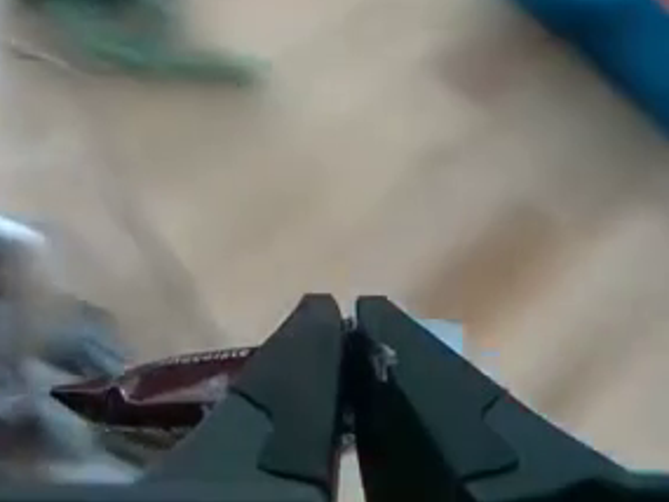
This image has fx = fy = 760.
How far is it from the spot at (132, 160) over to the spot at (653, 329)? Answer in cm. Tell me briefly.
26.0 centimetres or so.
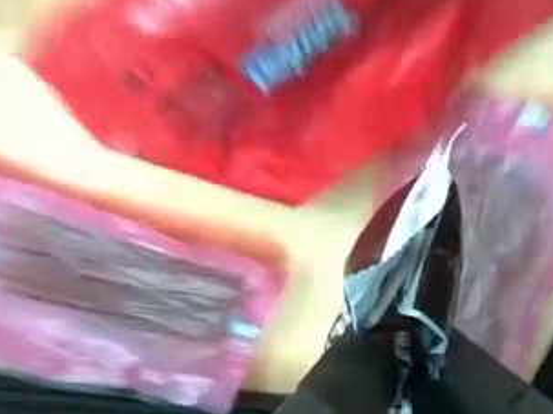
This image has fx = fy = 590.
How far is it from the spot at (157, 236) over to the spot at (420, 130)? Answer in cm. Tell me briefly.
7.3 centimetres or so.
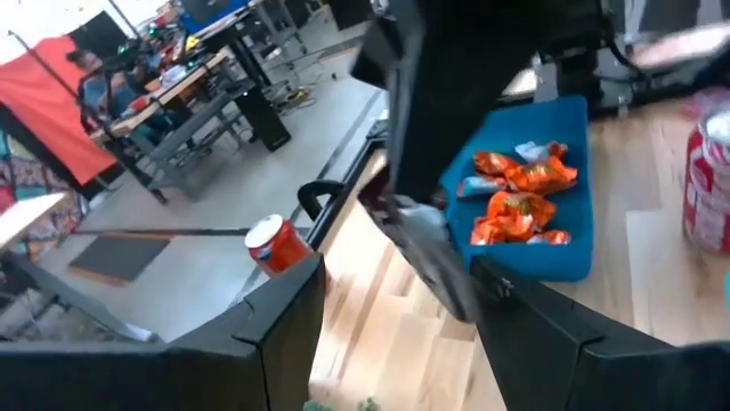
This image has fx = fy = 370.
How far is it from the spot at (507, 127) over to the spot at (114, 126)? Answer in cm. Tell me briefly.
345.5 centimetres or so.
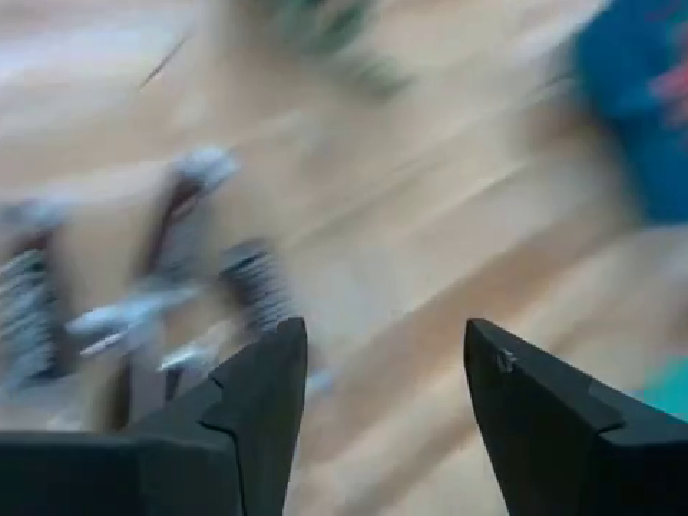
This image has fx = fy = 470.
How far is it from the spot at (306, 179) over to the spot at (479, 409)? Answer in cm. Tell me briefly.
20.1 centimetres or so.
